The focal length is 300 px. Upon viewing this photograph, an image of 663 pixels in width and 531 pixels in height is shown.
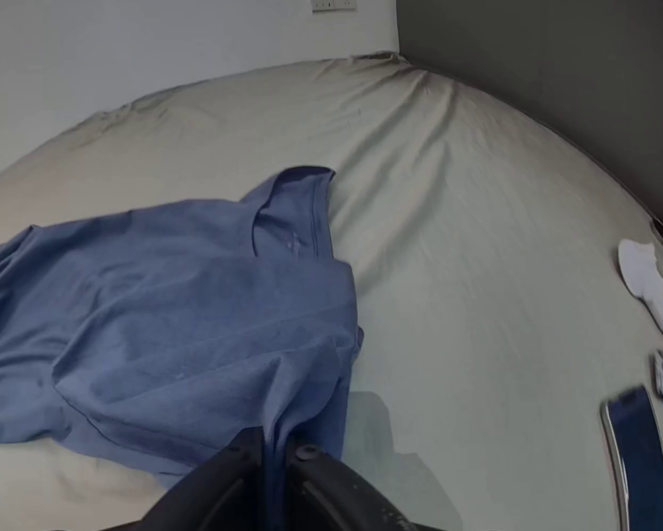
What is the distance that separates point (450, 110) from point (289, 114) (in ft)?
1.073

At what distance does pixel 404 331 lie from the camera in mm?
216

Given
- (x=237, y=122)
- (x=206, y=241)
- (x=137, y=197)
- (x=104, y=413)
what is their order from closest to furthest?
(x=104, y=413), (x=206, y=241), (x=137, y=197), (x=237, y=122)

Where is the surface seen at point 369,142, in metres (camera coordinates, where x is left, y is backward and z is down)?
(-0.061, -0.430, -0.182)

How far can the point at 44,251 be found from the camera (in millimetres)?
228

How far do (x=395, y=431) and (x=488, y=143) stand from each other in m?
0.475

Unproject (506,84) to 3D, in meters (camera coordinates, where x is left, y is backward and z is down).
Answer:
(-0.455, -0.610, -0.460)

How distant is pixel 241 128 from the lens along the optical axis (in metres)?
0.512

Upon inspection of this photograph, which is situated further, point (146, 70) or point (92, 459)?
point (146, 70)

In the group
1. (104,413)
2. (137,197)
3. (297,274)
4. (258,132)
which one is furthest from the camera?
(258,132)

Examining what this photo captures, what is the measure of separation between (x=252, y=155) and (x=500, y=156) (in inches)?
15.01

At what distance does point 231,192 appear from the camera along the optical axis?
13.80 inches

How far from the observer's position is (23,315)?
0.189 metres

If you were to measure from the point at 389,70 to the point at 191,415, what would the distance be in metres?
1.029

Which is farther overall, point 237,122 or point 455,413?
point 237,122

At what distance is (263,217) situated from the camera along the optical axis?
271 millimetres

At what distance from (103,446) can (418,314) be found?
0.241m

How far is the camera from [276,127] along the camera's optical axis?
0.498 metres

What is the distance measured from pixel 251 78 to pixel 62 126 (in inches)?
33.35

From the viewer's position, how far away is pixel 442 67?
83.1 cm

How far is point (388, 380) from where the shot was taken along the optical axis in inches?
7.48

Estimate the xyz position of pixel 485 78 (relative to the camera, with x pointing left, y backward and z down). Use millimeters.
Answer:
(-437, -674, -514)

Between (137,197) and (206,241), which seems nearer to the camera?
(206,241)
